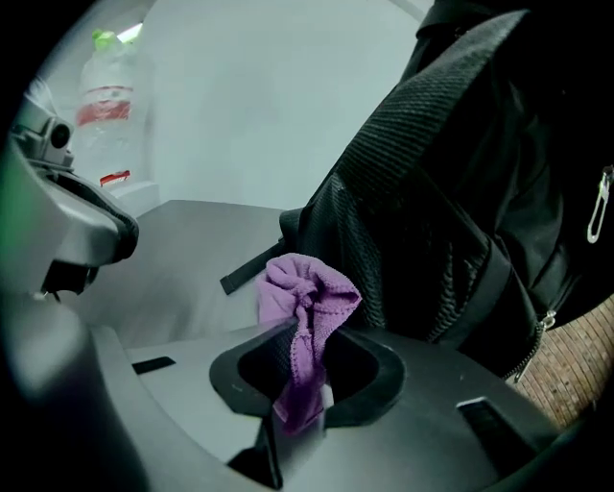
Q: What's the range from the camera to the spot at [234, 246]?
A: Looking through the camera, the spot at [234, 246] is about 30.1 cm away.
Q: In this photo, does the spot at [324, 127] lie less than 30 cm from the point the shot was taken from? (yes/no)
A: No
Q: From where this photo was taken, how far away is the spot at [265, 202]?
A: The spot at [265, 202] appears at a camera distance of 56.6 cm.
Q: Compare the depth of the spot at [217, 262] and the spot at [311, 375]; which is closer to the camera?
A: In this photo, of the spot at [217, 262] and the spot at [311, 375], the one closer to the camera is the spot at [311, 375].
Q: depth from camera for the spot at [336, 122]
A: In camera coordinates, the spot at [336, 122] has a depth of 45.1 cm.
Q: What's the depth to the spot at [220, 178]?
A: In camera coordinates, the spot at [220, 178] has a depth of 47.4 cm.
